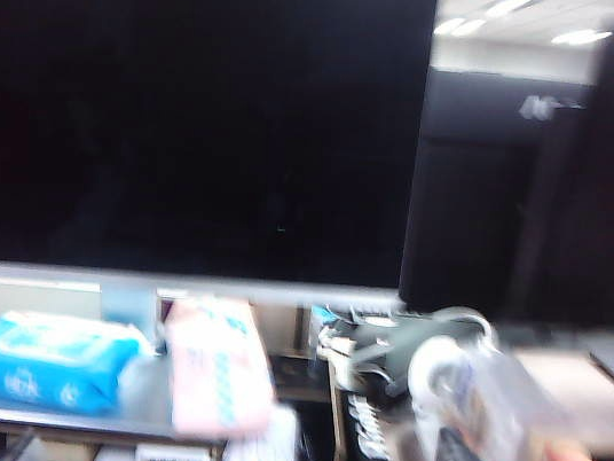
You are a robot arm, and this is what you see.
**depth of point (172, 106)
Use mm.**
Approximately 524 mm.

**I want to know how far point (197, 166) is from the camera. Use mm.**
Around 539 mm.

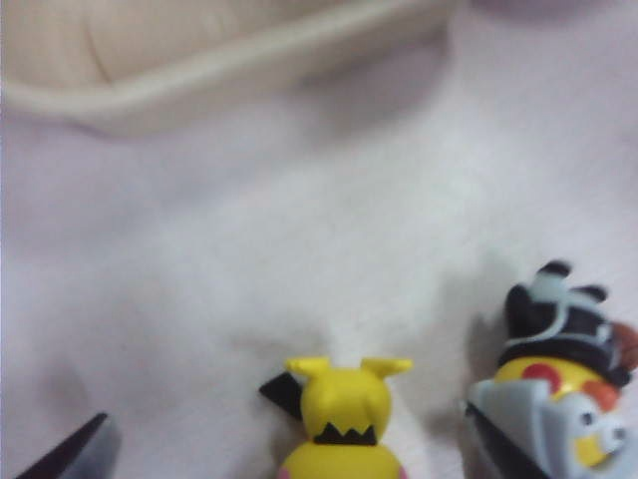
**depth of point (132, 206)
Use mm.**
Approximately 144 mm.

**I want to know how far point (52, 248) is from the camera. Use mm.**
Around 138 mm.

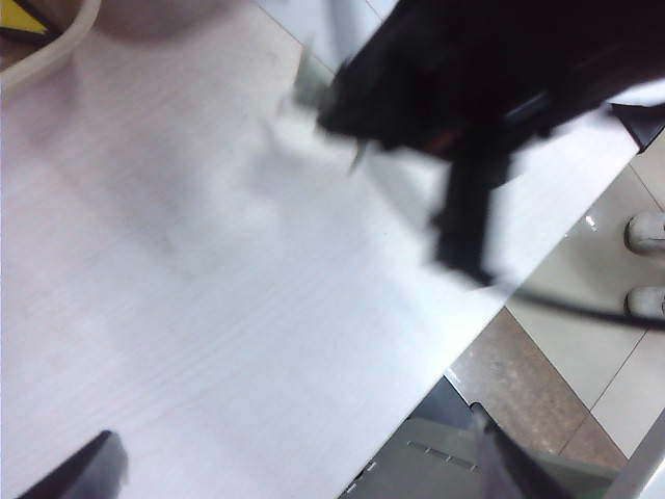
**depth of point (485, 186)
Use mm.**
Approximately 138 mm.

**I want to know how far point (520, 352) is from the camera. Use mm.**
Around 1164 mm.

